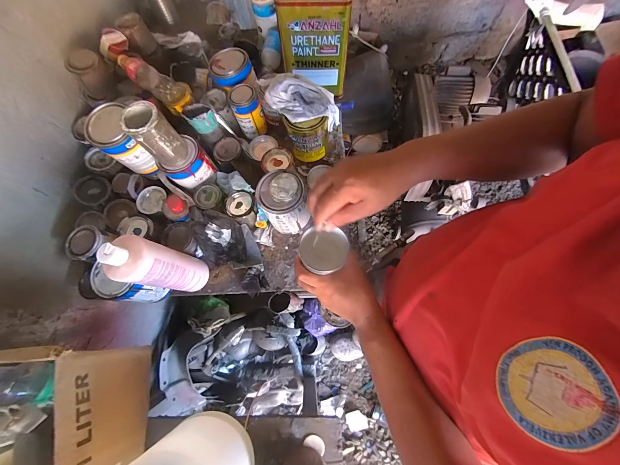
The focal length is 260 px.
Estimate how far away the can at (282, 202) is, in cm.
60.0
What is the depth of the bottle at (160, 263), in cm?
51.4
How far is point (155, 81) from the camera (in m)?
0.61
